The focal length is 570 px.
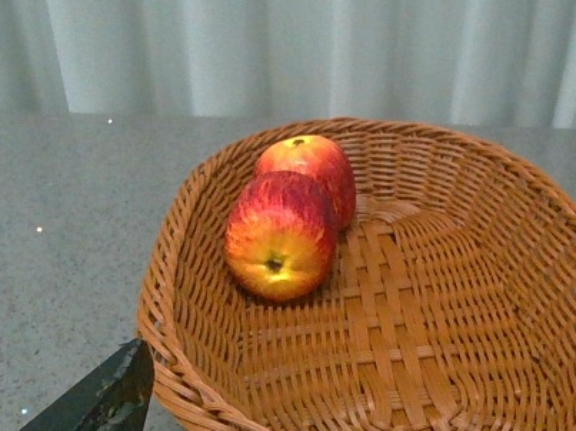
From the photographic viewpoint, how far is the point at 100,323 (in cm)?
34.7

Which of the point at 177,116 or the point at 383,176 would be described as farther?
the point at 177,116

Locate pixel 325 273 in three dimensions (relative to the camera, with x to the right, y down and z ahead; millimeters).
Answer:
(22, 34, 329)

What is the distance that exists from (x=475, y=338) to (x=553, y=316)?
44 mm

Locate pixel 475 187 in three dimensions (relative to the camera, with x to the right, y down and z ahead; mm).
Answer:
(137, -20, 409)

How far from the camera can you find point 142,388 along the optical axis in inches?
3.78

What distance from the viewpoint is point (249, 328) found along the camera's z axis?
31.8cm

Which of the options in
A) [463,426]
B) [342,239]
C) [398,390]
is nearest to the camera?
[463,426]

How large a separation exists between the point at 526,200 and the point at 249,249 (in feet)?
0.605

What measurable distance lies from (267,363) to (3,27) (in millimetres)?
583

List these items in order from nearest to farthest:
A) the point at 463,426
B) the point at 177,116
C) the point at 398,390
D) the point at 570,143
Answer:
the point at 463,426, the point at 398,390, the point at 570,143, the point at 177,116

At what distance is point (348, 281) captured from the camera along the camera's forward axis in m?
0.359

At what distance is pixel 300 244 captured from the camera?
0.313 m

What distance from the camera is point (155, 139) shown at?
0.622m

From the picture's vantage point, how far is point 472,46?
618 millimetres

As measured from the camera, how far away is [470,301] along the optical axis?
13.22 inches

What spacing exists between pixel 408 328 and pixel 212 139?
0.371 m

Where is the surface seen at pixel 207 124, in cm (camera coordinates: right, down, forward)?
(-9.0, -10.3, 66.1)

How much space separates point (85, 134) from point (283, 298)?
1.296 ft

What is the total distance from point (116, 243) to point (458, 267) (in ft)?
0.804

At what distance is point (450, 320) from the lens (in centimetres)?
32.1

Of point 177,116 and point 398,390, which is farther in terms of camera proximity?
point 177,116

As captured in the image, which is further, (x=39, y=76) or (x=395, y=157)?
(x=39, y=76)
